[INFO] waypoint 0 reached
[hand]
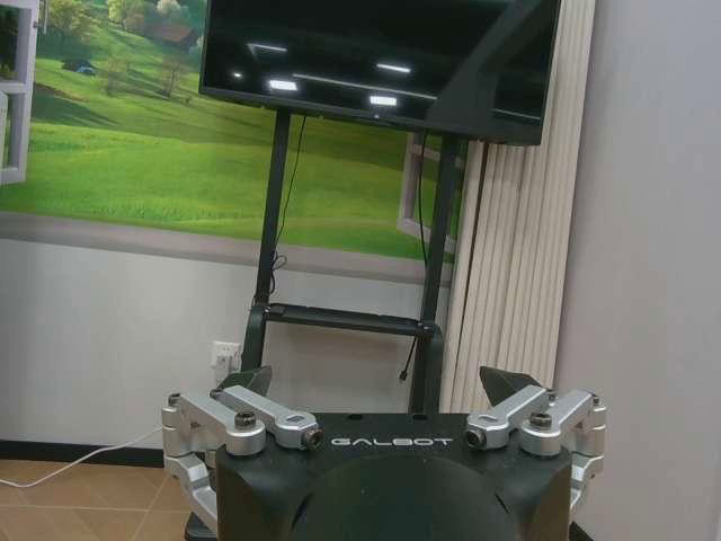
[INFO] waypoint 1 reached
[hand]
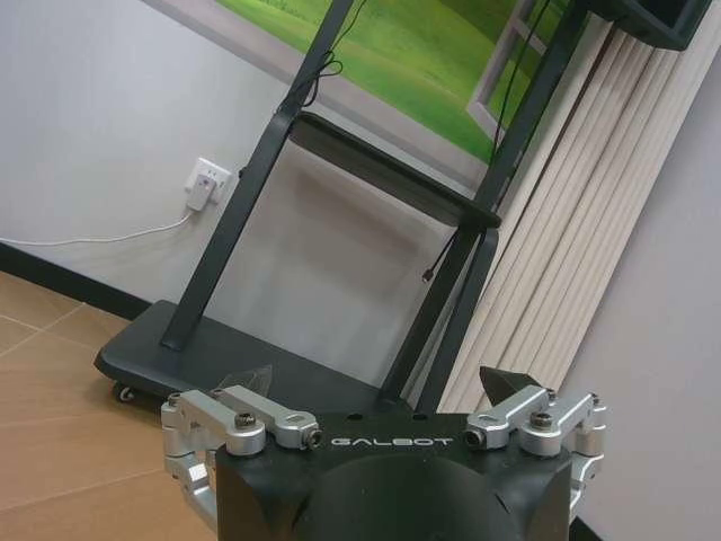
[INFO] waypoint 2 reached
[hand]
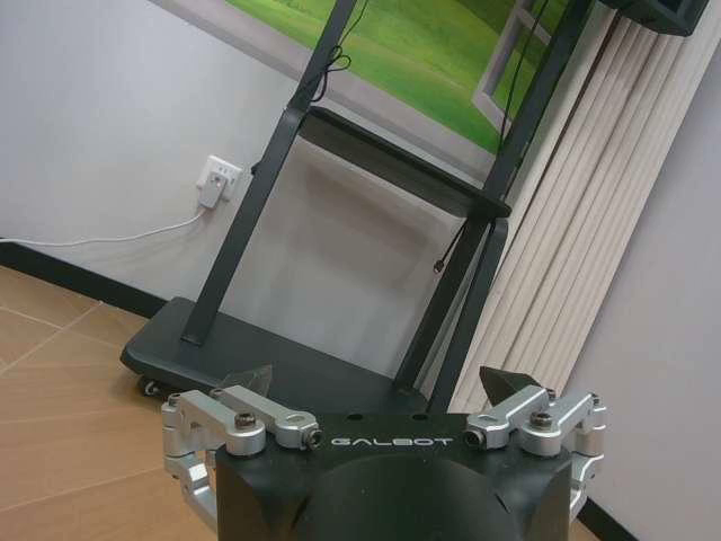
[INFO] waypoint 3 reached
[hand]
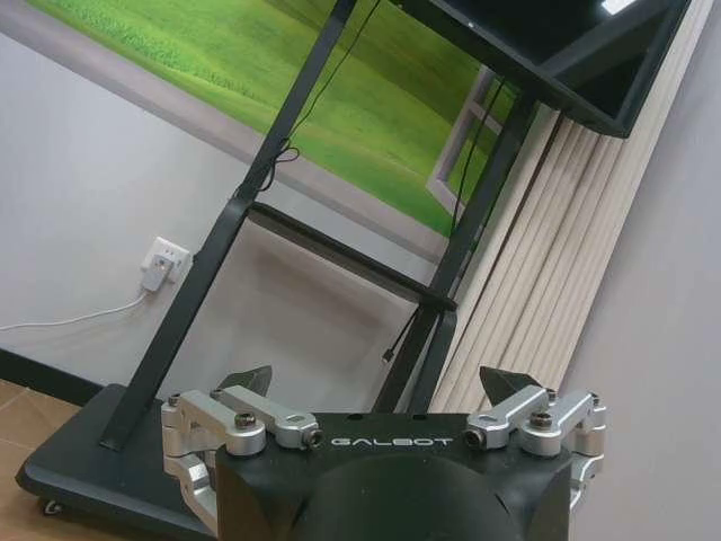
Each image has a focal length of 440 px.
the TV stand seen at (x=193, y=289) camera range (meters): 0.81
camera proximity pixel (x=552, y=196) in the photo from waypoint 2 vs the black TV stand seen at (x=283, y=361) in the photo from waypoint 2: black TV stand seen at (x=283, y=361) in the photo from waypoint 2
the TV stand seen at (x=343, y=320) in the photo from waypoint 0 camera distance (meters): 1.21
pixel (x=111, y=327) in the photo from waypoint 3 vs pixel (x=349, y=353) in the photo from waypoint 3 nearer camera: pixel (x=111, y=327) in the photo from waypoint 3
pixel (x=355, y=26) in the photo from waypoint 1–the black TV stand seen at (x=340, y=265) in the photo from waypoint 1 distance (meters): 0.60
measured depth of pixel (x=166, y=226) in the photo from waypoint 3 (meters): 1.04
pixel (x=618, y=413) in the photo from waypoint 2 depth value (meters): 1.08
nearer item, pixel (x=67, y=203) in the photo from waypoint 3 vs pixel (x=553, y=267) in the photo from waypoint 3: pixel (x=67, y=203) in the photo from waypoint 3
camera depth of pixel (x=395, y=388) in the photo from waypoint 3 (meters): 1.07
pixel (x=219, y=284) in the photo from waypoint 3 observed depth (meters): 1.09
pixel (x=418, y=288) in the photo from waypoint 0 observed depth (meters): 1.50
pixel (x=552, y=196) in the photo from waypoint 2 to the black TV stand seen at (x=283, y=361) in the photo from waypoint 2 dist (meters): 0.79
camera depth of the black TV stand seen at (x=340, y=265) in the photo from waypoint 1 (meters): 1.17
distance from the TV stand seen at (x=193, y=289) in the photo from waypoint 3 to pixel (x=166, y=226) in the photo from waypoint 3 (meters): 0.31
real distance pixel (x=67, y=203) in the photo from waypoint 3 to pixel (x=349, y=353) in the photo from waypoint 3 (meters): 0.76
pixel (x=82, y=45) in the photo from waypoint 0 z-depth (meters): 1.31
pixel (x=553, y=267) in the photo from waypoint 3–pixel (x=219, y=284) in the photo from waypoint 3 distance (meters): 0.86
